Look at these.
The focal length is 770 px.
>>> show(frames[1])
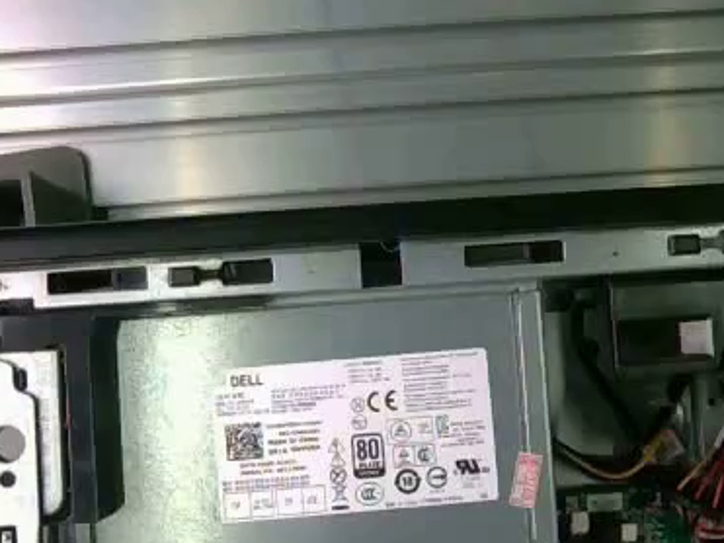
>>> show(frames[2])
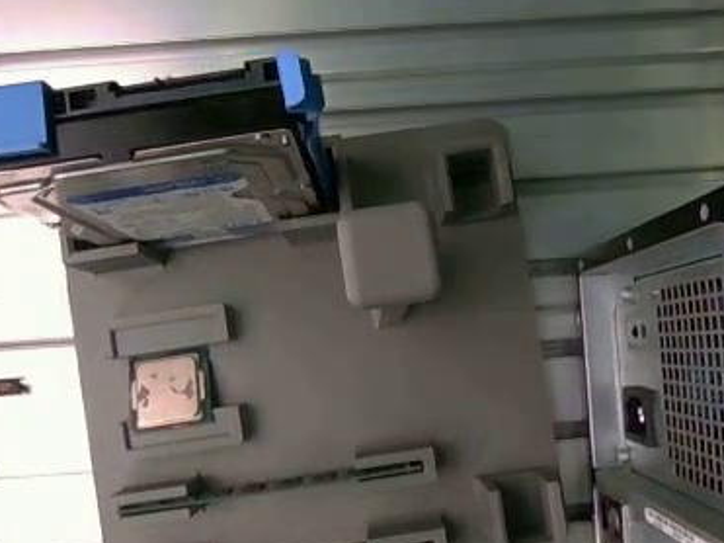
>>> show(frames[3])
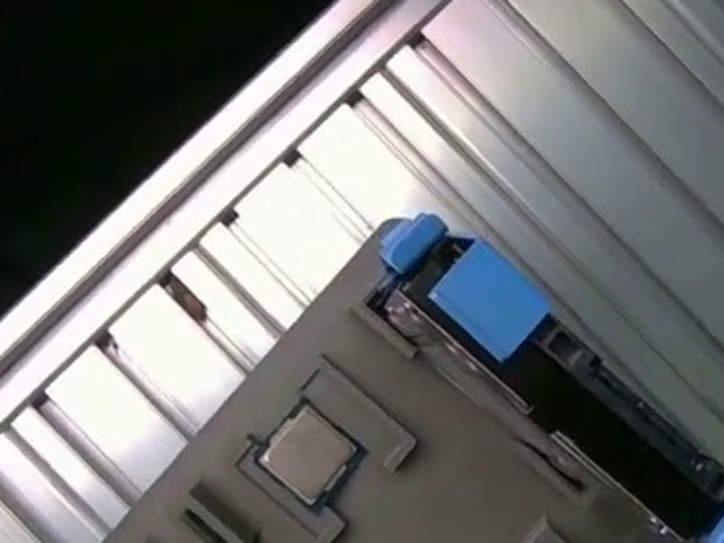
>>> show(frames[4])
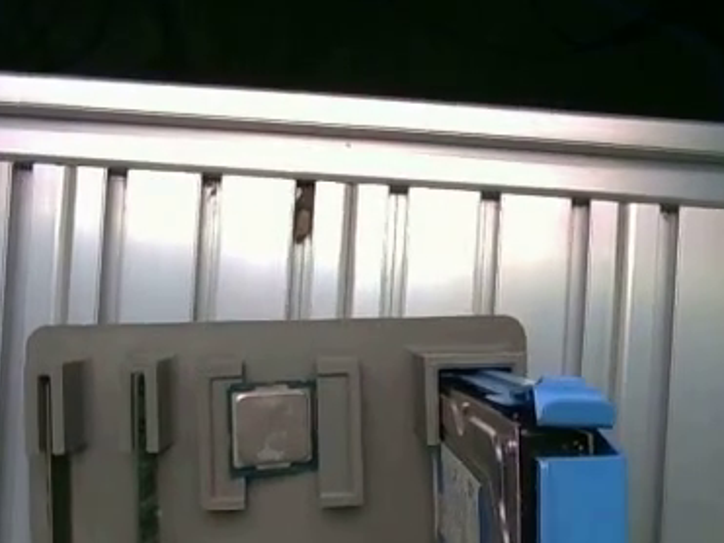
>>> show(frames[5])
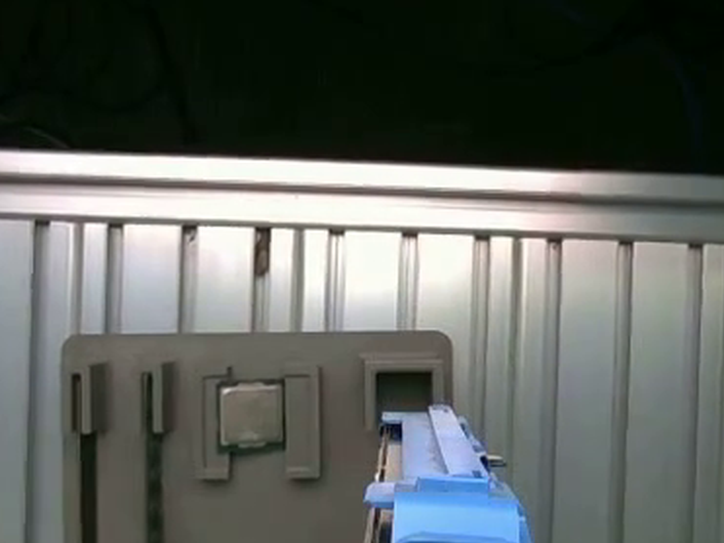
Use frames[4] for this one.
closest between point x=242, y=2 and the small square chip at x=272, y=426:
the small square chip at x=272, y=426
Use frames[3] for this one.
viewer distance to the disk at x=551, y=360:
20 centimeters
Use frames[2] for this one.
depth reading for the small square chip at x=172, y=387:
36 centimeters
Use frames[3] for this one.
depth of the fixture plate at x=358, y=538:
34 centimeters
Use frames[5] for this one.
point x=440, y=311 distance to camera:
42 centimeters
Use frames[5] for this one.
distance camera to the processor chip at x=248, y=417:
40 centimeters
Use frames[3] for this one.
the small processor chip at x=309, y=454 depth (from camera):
33 centimeters
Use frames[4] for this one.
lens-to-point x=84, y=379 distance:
32 centimeters
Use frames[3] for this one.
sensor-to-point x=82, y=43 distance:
122 centimeters
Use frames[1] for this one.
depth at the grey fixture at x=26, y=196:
34 centimeters
